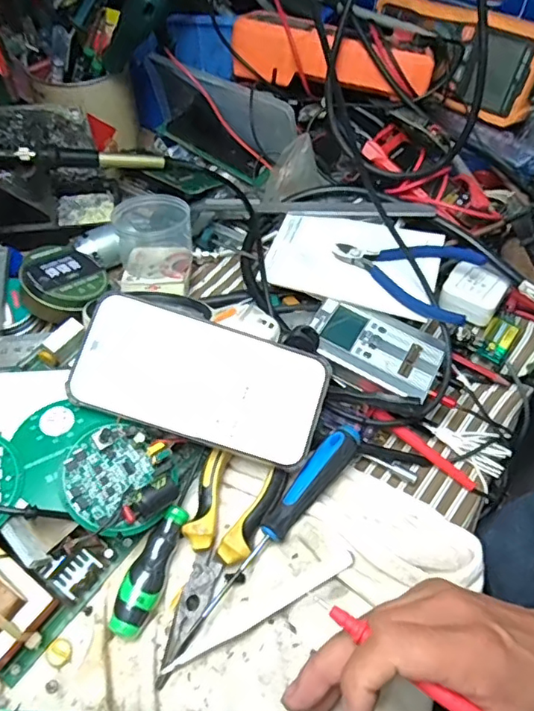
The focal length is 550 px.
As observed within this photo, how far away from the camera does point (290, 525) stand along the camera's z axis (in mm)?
349

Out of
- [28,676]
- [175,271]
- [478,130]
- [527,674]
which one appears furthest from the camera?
[478,130]

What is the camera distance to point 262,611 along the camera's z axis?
0.332 m

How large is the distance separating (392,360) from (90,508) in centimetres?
23.5

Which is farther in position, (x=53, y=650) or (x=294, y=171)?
(x=294, y=171)

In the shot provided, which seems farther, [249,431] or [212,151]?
[212,151]

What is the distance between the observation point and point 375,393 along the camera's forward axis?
0.396m

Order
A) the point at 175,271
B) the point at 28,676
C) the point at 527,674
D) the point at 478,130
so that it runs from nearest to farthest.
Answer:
1. the point at 527,674
2. the point at 28,676
3. the point at 175,271
4. the point at 478,130

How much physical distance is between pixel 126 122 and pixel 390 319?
331 mm

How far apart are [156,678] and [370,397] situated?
8.75 inches

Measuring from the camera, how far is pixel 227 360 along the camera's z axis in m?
0.369

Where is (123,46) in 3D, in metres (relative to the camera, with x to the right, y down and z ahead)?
(-0.125, -0.269, 0.477)

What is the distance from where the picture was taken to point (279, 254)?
0.470 metres

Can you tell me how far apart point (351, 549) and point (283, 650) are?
0.071 meters

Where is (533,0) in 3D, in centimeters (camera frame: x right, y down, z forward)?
(24.6, -32.8, 50.7)

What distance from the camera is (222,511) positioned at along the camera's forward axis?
372mm

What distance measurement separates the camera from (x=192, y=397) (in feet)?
1.187

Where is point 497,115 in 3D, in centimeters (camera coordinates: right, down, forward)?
(22.5, -23.4, 53.7)

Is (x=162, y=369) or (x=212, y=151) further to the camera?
(x=212, y=151)

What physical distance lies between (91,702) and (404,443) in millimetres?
258

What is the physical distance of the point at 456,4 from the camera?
53.4cm

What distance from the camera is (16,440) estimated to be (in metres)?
0.345

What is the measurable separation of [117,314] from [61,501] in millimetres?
123
